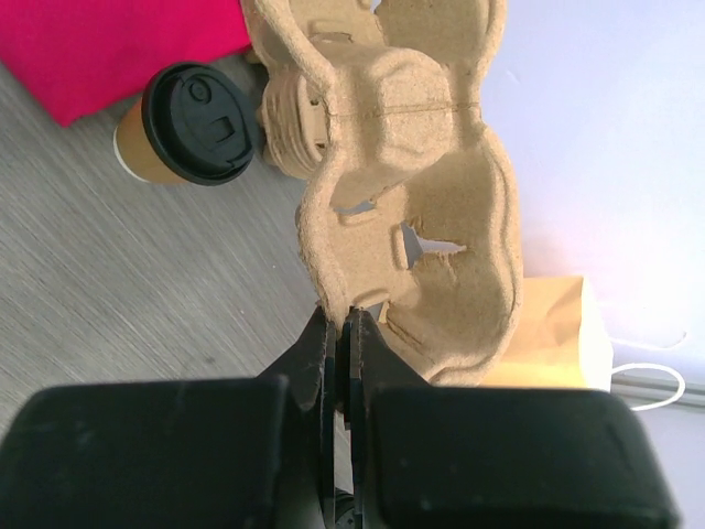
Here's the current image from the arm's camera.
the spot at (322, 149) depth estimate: 45.6 cm
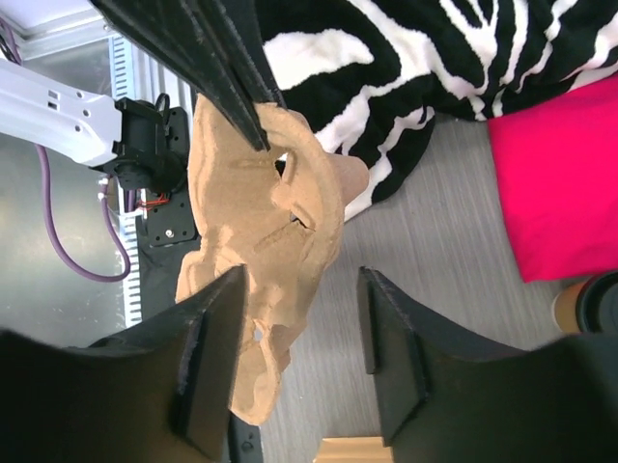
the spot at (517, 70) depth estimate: 39.4 cm
